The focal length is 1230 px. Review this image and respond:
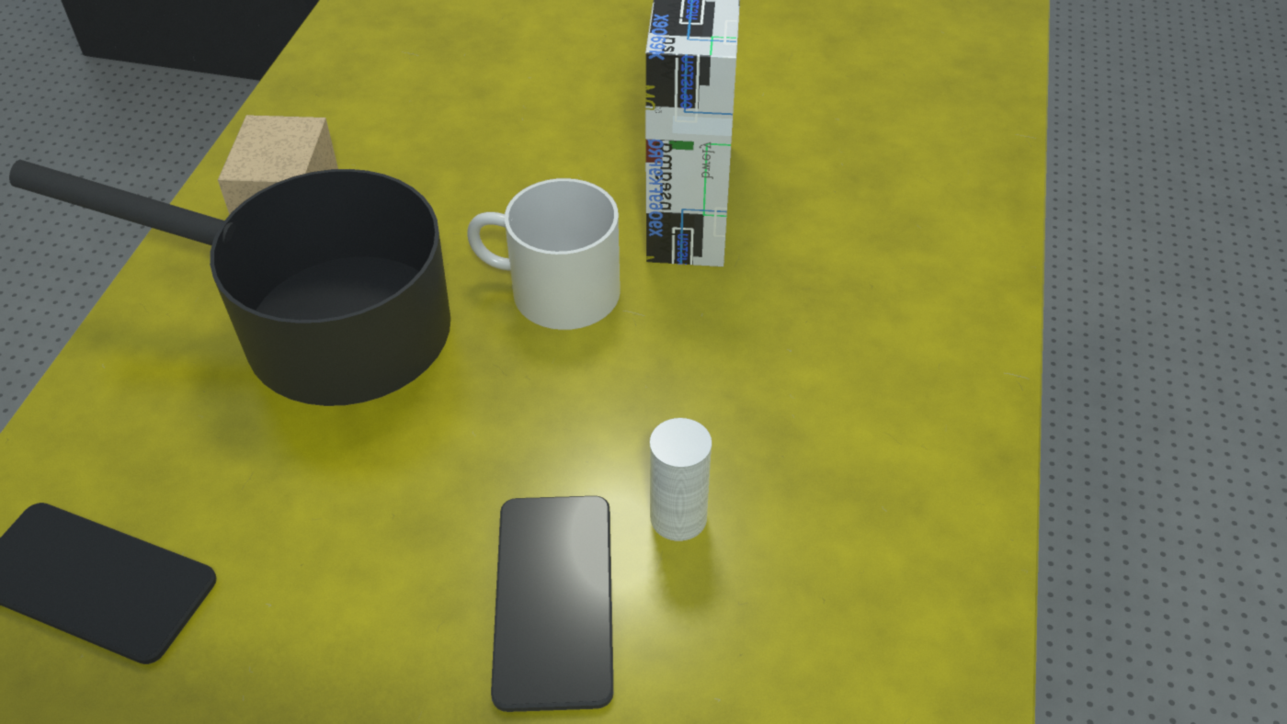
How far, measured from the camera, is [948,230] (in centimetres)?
106.9

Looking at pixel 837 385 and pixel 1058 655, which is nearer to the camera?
pixel 837 385

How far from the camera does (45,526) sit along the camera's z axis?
2.813 feet

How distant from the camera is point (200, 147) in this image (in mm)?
2198

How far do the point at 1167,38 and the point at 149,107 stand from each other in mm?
1960

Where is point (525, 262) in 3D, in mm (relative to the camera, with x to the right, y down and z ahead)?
(-91, -77, 949)

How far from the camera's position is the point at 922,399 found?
94.1cm

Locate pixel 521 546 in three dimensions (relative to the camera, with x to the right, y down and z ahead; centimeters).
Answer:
(-8.4, 12.7, 84.5)

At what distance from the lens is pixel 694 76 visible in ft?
2.948

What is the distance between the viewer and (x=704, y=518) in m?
0.855

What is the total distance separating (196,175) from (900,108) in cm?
66.4

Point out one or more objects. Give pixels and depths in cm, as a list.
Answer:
- pot (309, 274): 103.0 cm
- mug (558, 276): 94.7 cm

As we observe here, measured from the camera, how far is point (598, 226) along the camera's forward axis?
1.009 meters

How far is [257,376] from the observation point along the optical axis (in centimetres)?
95.6

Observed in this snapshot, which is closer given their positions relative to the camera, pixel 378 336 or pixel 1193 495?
pixel 378 336

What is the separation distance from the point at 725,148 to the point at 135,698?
1.855 feet

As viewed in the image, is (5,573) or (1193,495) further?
(1193,495)

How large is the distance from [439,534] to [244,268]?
28.4 centimetres
